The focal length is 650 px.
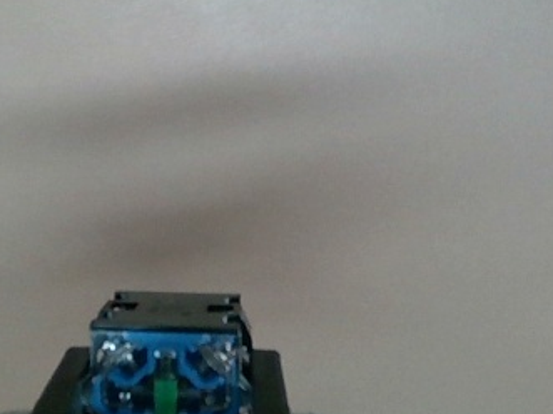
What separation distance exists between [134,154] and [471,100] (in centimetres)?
20.2

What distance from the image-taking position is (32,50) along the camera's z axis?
0.361 metres

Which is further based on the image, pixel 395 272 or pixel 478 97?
pixel 395 272

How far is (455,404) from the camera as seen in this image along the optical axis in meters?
0.440

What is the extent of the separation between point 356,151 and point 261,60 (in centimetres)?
7.8

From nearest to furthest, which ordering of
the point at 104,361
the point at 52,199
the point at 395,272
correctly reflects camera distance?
1. the point at 104,361
2. the point at 52,199
3. the point at 395,272

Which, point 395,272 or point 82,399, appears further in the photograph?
point 395,272

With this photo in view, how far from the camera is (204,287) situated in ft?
1.334

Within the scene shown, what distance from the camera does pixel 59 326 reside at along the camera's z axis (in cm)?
40.6

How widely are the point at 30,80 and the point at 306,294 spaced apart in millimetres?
212

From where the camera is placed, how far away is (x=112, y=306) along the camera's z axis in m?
0.156

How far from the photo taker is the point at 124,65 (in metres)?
0.367

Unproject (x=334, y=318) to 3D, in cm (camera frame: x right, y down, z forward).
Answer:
(3.6, 6.9, 41.8)

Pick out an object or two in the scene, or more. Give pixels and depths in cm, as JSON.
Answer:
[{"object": "button", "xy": [164, 396], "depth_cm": 13.7}]

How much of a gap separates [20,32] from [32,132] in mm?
59

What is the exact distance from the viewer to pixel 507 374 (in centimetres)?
43.7

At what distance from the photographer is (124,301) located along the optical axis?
0.158 meters

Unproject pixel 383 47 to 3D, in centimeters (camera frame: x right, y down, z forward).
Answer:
(6.1, -9.3, 37.6)
